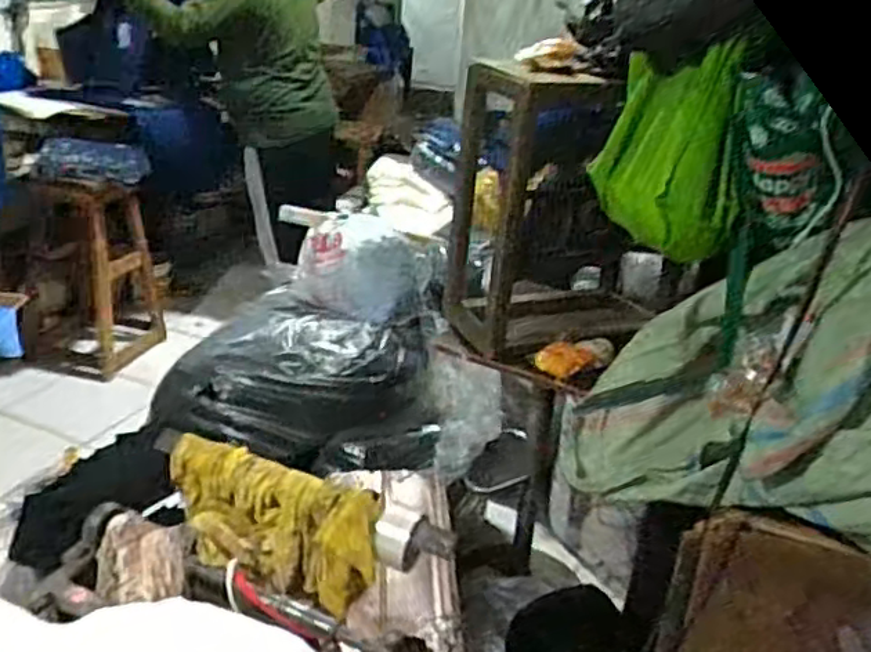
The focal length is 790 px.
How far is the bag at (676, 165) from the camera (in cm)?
117.0
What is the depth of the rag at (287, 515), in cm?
112.4
